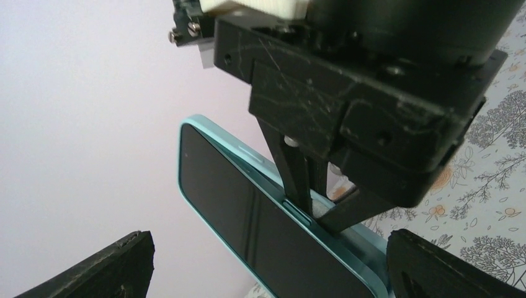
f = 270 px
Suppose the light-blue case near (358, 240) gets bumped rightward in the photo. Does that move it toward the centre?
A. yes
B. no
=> B.
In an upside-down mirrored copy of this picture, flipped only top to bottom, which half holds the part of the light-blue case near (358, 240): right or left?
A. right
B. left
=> A.
